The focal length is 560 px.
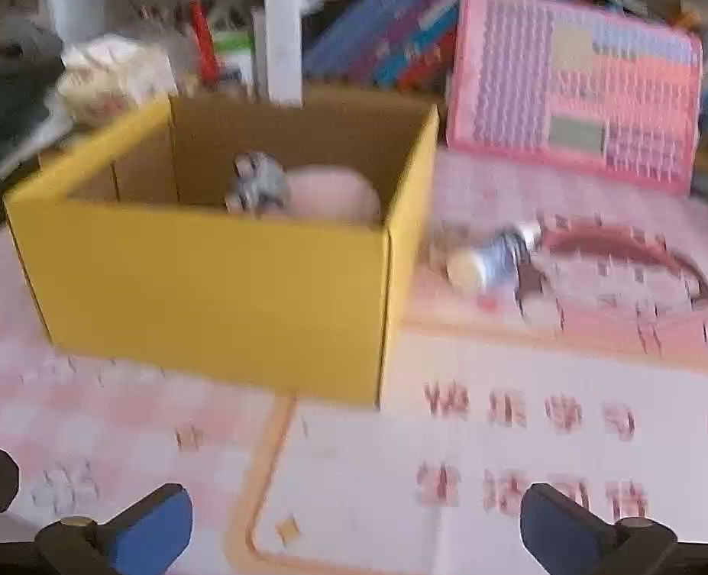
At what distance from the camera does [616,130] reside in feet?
2.060

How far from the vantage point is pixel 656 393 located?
345mm

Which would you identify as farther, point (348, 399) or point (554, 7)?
point (554, 7)

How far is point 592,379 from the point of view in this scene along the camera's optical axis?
357 millimetres

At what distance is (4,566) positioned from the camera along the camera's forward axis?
2.65 inches

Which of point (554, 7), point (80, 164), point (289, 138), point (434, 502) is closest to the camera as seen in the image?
point (434, 502)

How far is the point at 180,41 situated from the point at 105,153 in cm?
41.3

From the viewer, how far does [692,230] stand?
0.558 metres

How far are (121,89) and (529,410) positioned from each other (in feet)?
1.699

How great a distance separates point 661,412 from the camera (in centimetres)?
33.2

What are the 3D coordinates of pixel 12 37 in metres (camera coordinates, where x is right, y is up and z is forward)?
(-0.454, 0.352, 0.620)

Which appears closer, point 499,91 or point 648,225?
point 648,225

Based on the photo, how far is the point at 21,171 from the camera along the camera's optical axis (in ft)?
1.871

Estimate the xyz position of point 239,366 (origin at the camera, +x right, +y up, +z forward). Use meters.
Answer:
(-0.068, -0.046, 0.333)

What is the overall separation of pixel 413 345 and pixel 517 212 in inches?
9.50

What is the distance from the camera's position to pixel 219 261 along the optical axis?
0.290 m

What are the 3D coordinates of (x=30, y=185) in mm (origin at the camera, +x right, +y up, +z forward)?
(-203, 70, 319)

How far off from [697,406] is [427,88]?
1.803 ft

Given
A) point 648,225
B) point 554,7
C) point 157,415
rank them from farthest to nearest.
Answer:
point 554,7 > point 648,225 > point 157,415

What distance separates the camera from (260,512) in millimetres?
269

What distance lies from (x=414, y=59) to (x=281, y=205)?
438 mm

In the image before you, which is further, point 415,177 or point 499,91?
point 499,91

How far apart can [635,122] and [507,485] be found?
52.7 cm
